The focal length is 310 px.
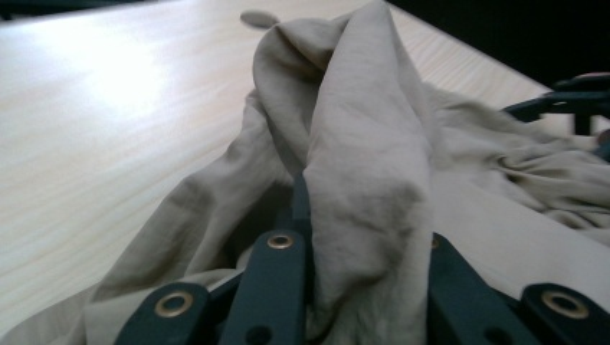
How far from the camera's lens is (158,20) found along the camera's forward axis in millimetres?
342

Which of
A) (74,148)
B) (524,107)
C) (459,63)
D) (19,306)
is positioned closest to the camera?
(19,306)

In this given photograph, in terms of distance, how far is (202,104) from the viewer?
0.880ft

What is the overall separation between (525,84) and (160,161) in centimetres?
47.6

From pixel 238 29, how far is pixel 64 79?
187 mm

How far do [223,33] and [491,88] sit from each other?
340mm

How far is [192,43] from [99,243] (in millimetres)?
230

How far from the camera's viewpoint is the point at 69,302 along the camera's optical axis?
0.506 feet

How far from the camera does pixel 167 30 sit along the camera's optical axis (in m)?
0.331

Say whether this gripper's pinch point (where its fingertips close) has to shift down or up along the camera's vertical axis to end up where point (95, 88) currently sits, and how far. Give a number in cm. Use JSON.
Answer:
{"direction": "up", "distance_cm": 7.7}

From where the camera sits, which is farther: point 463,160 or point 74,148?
point 463,160

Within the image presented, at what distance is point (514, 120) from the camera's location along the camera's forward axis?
319 millimetres

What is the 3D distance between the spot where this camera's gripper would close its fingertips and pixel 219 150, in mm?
149

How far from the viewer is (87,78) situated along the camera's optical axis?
0.853 ft

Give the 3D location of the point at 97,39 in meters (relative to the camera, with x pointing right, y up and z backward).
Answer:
(-0.200, 0.128, -0.297)

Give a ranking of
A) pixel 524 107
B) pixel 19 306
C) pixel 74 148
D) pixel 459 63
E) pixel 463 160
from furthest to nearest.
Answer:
pixel 459 63 → pixel 524 107 → pixel 463 160 → pixel 74 148 → pixel 19 306

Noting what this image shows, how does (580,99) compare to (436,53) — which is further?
(436,53)

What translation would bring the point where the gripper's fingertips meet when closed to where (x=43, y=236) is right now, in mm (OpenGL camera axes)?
(-155, -28, -59)

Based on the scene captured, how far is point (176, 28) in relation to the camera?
1.112 feet

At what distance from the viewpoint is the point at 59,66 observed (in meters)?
0.262

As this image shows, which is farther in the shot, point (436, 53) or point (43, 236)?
point (436, 53)

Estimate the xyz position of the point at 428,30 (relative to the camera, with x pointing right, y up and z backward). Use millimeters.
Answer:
(192, 222, -485)

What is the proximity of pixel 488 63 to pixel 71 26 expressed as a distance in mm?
517

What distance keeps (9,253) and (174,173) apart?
9.4 centimetres

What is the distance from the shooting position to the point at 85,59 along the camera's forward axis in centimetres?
27.5

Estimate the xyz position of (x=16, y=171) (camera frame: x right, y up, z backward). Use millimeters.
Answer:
(-180, 1, -193)

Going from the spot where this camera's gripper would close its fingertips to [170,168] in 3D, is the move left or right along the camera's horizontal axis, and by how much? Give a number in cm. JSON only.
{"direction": "left", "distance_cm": 10.4}
